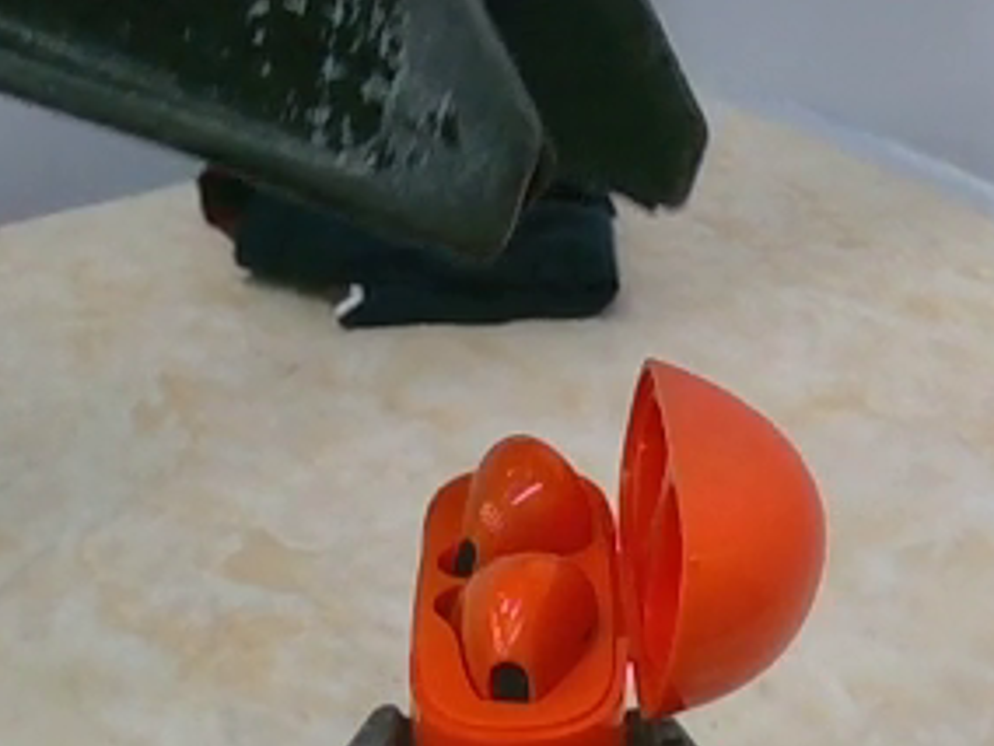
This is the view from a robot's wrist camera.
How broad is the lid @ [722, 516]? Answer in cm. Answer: Maybe 2.0 cm.
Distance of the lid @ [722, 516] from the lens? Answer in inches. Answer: Its depth is about 4.8 in.
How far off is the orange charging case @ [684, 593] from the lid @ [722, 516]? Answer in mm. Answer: ~9 mm
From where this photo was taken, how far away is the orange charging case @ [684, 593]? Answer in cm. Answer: The depth is 11.7 cm.
